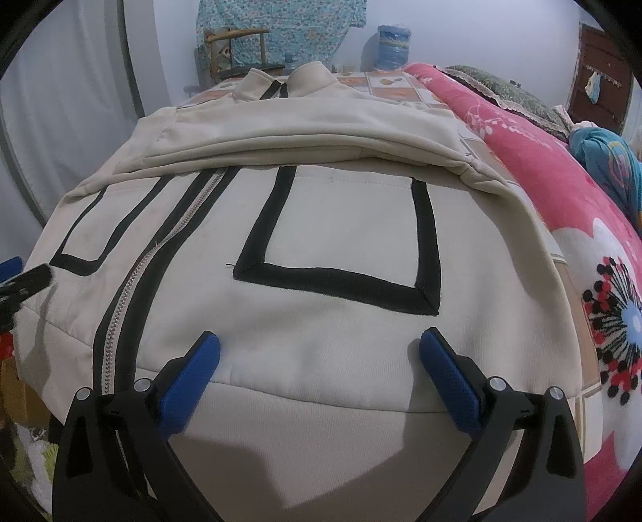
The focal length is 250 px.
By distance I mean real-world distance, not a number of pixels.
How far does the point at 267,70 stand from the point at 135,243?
1.503 meters

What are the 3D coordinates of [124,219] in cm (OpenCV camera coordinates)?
(-16.8, -4.0, 16.4)

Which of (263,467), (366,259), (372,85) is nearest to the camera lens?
(263,467)

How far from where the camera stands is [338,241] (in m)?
0.143

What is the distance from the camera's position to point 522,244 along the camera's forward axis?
0.423ft

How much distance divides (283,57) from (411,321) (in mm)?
2125

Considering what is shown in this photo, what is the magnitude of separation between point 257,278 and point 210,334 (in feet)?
0.132

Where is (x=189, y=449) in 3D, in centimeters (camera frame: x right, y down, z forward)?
(-5.6, 8.0, 7.5)

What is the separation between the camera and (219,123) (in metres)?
0.263

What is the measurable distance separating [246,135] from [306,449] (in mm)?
231

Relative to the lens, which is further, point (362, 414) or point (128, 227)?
point (128, 227)

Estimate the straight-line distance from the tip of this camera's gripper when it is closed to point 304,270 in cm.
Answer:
3.5

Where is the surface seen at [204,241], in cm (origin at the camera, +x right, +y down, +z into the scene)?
(-7.0, -1.5, 14.1)

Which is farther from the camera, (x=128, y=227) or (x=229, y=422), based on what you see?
(x=128, y=227)

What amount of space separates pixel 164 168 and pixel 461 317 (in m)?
0.277

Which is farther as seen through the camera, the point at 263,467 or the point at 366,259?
the point at 366,259

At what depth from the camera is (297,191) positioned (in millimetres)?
176

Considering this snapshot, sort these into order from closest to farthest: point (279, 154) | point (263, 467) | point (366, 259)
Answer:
point (263, 467) < point (366, 259) < point (279, 154)

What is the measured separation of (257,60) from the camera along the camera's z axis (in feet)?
4.645

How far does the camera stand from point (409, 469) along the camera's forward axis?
0.072 meters

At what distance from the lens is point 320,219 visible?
15.6 cm

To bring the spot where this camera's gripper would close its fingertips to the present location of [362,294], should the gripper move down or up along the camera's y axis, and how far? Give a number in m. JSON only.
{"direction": "up", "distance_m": 0.022}

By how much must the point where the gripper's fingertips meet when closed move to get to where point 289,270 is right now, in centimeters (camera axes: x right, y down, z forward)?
(-1.6, -3.4, 0.1)

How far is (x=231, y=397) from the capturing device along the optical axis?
92 mm

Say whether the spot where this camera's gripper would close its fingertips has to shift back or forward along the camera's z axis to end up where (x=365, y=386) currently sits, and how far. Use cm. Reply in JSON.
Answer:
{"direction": "back", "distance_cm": 3.5}

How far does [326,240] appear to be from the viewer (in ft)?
0.471

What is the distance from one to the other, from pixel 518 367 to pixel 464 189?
0.491 ft
